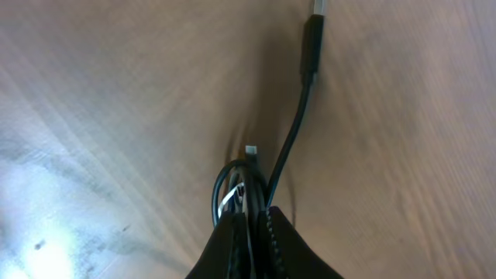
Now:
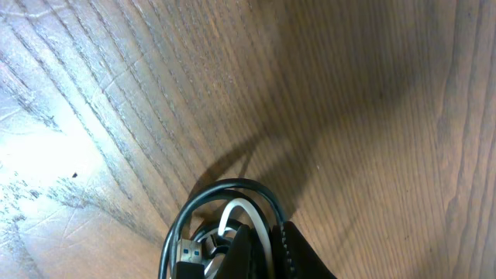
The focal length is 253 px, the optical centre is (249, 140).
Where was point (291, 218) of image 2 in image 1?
hidden
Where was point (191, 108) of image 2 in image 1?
[190, 168]
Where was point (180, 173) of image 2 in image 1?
[192, 214]
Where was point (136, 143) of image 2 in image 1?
[160, 199]
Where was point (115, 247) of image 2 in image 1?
out of view
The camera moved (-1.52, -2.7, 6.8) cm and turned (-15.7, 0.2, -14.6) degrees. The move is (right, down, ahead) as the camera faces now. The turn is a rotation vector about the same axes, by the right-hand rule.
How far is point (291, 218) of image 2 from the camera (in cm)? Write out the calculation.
Same point in image 1: hidden, so can't triangulate
Depth by eye: about 16.4 cm
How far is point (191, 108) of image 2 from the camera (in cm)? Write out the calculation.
Same point in image 1: (190, 168)
Lens distortion: small
With the camera's turn undone = (190, 168) rotated by (15.7, -0.2, 14.6) degrees = (192, 83)
Shift in y = 83 - 108 = -25 px
Pixels from centre = 83 - 140 = -57 px
Depth = (focal length * move down - pixels from centre * move ahead) / shift = (253 * (-2.7) - (-57) * 6.8) / (-25) = (-683.1 - (-387.6)) / (-25) = -295.5 / (-25) = 11.8 cm
